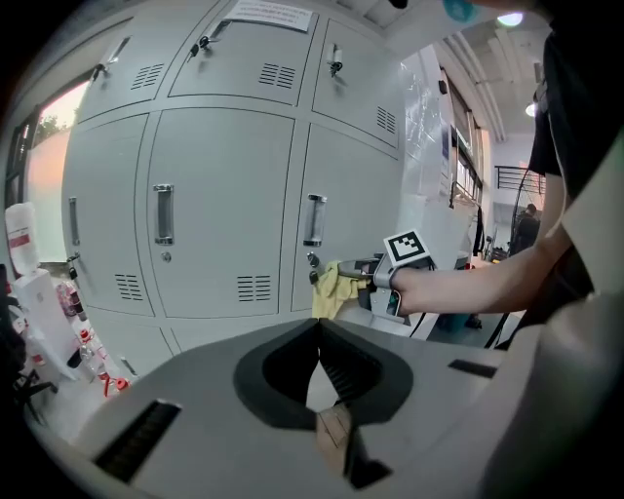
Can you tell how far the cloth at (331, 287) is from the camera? 30.5 cm.
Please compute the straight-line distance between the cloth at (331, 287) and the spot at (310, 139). 30.8 cm.
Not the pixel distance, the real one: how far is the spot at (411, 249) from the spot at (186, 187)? 39.7 cm.
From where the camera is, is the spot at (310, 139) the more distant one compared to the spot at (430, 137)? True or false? False.
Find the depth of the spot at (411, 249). 22.0 cm.
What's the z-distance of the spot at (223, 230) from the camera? 23.8 cm.
